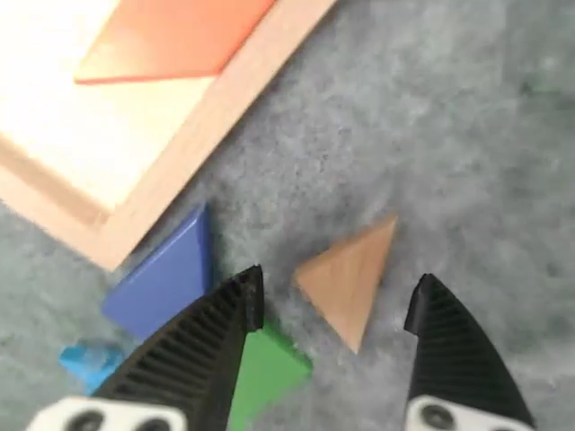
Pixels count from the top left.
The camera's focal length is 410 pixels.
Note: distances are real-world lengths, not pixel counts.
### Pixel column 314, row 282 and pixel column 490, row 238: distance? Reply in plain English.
~5.3 centimeters

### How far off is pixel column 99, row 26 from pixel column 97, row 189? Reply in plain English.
Around 4.2 centimeters.

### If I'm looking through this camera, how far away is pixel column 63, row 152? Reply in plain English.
Close to 10.9 centimeters.

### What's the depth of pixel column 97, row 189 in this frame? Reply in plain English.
Its depth is about 11.3 centimeters.

